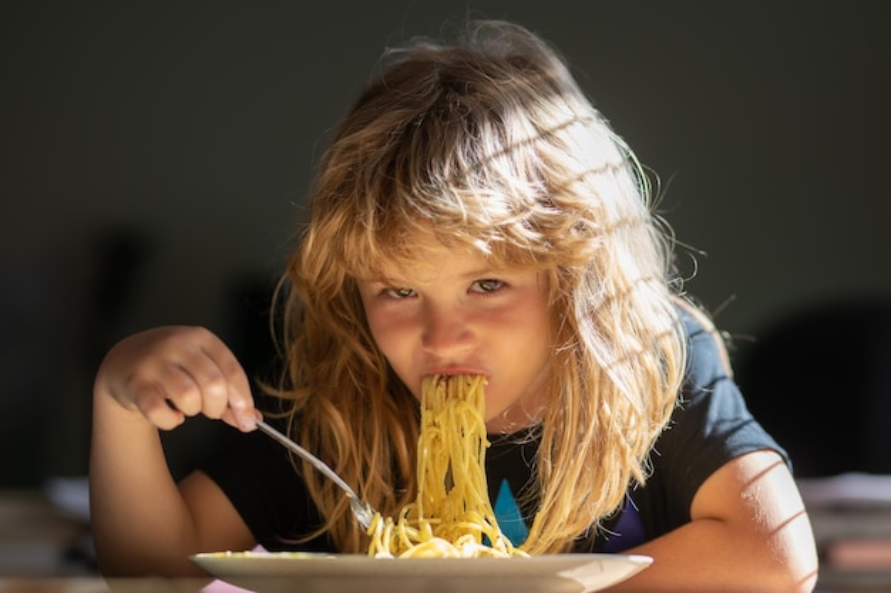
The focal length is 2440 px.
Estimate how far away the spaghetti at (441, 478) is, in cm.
144.0
